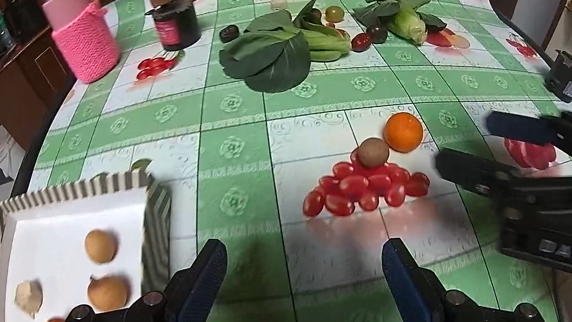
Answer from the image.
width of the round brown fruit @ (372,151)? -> approximately 21 millimetres
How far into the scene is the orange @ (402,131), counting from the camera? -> approximately 191 millimetres
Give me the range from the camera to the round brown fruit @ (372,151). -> approximately 188 millimetres
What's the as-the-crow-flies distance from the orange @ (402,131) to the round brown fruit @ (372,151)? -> approximately 29 millimetres
